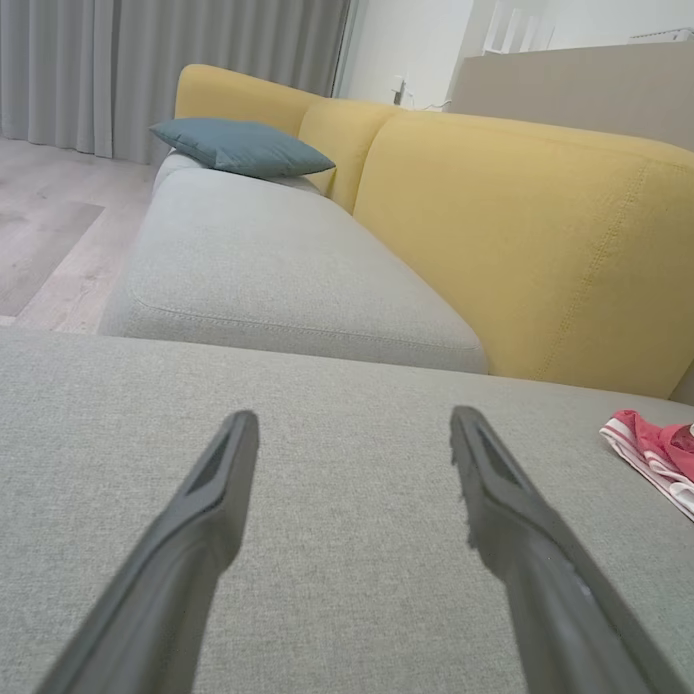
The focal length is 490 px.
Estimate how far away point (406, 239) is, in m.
1.21
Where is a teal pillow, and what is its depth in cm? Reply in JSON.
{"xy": [247, 148], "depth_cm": 161.0}
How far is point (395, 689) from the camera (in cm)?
21.3
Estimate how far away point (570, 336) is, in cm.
72.5
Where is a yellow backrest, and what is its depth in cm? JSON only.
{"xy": [576, 231], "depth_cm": 69.1}
